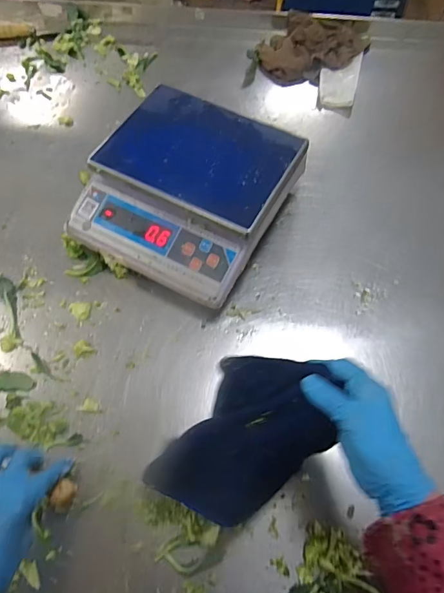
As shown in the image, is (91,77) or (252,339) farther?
(91,77)

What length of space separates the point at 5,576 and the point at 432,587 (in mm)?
385

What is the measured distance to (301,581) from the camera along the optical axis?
1.525 feet

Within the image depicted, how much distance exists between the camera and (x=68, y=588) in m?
0.476

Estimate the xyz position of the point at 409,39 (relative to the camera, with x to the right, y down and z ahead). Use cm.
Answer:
(42.4, -58.2, 93.9)

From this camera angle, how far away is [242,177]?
2.009ft

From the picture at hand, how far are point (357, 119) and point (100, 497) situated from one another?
0.794 m

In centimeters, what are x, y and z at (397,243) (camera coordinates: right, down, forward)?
(29.7, -9.0, 70.4)

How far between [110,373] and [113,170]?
11.65 inches

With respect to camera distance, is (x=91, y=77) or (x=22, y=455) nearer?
(x=22, y=455)

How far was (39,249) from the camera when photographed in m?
0.689

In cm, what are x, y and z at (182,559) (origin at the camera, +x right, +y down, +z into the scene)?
(-4.5, 30.2, 47.8)

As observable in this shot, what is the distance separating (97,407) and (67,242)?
0.932ft

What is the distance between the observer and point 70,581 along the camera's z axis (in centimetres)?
47.8

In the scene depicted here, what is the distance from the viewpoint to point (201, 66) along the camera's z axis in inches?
35.54

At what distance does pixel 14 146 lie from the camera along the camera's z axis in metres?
0.808

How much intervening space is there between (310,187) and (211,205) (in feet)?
0.832

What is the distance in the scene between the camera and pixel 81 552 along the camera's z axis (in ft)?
1.608

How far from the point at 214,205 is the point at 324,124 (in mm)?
381

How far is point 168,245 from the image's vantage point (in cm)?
61.8

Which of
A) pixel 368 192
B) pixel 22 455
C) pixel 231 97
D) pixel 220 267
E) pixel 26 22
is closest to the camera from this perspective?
pixel 22 455

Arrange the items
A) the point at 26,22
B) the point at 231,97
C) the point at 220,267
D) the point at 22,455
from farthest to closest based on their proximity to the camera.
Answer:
the point at 26,22 → the point at 231,97 → the point at 220,267 → the point at 22,455

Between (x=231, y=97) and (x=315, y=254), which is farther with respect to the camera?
(x=231, y=97)
